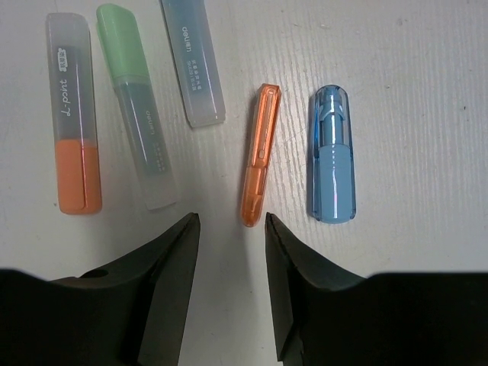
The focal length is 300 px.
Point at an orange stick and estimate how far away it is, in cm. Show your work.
Pixel: (258, 155)
Edge pixels: (247, 225), (270, 85)
Apparent size = sqrt((270 - 247)**2 + (225 - 85)**2) = 142 px
Physical size ~ 8.2 cm
Depth = focal length * physical size / apparent size = 300 * 8.2 / 142 = 17.3 cm
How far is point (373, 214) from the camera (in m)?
0.199
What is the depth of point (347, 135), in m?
0.181
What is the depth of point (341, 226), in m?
0.199
